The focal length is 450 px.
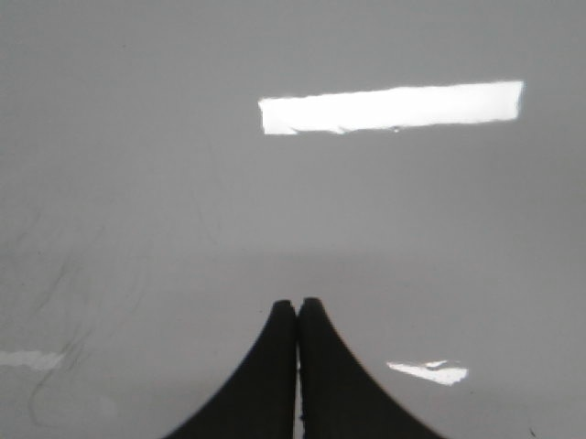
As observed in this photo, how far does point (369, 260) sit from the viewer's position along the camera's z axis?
21.2 cm

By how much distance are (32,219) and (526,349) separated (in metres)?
0.248

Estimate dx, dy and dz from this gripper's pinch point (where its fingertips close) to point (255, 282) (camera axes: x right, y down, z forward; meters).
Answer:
(-0.020, 0.003, 0.099)

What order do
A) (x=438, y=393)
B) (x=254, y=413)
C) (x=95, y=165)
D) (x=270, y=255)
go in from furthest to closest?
(x=95, y=165) → (x=270, y=255) → (x=438, y=393) → (x=254, y=413)

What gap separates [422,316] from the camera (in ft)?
0.668

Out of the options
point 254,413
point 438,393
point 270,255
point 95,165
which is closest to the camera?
point 254,413

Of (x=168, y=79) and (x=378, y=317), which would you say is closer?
(x=378, y=317)

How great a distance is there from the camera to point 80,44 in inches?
10.29

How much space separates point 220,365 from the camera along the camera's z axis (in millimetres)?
209

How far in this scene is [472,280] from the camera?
205 mm

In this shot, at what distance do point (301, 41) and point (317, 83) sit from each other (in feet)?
0.088

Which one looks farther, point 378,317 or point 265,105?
point 265,105

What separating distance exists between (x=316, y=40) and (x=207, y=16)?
65mm

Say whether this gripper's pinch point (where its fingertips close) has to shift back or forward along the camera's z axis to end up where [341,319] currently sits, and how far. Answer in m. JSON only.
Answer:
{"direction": "forward", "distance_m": 0.090}

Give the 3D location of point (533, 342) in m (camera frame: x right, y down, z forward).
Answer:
(0.102, 0.057, 0.196)

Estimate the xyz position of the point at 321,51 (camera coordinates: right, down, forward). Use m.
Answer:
(0.014, -0.085, 0.242)

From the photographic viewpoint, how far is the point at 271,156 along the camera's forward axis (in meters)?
0.231

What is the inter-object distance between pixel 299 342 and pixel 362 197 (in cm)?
13.8

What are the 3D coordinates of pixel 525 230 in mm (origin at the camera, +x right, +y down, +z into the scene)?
(105, 9, 207)

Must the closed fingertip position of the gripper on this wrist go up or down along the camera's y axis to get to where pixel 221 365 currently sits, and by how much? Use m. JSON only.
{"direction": "down", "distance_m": 0.040}

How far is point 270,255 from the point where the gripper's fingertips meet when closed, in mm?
103

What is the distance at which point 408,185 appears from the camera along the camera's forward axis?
0.219 metres

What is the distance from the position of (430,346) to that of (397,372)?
19 mm

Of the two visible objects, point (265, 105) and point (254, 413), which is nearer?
point (254, 413)

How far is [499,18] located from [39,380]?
291 mm

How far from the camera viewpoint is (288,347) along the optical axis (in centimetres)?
8.8

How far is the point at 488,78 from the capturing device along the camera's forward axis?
0.227 m
